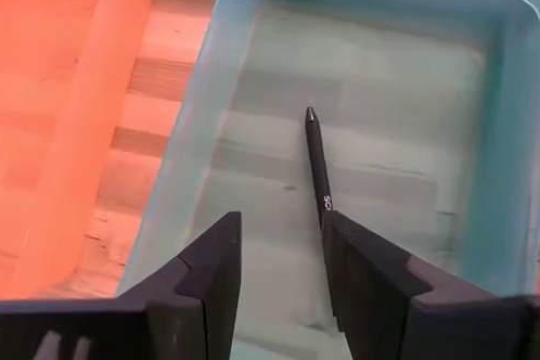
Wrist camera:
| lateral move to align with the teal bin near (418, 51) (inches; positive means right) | 4.3 |
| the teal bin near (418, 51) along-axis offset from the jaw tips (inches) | 6.8 |
